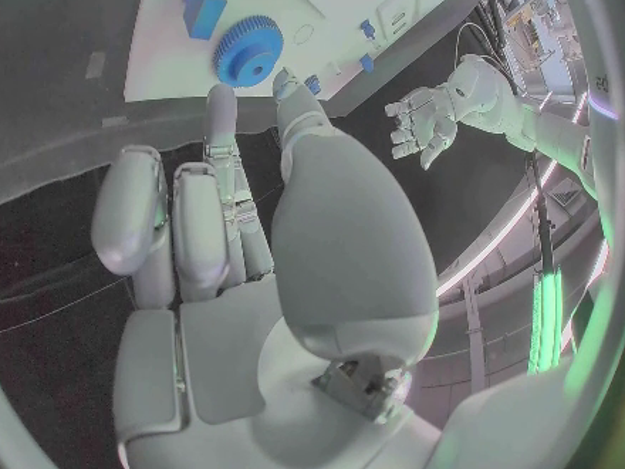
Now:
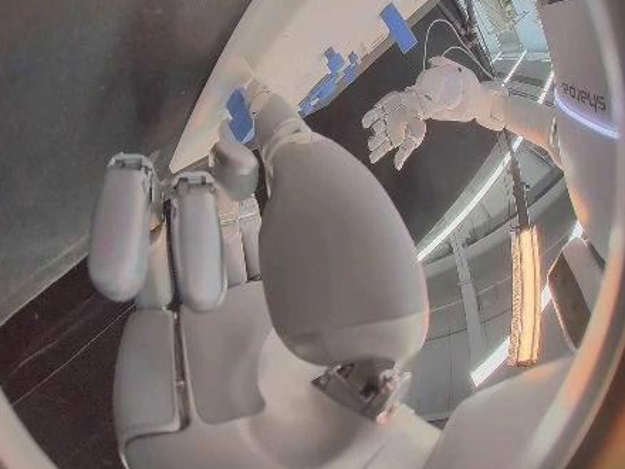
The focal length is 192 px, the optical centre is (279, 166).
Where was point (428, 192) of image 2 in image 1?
[445, 228]
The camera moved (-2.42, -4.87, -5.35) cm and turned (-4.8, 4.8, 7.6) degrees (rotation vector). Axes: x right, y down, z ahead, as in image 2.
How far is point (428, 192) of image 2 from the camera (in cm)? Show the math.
In image 1: (445, 228)
Lens distortion: too large to triangulate
Depth ≈ 107.7 cm
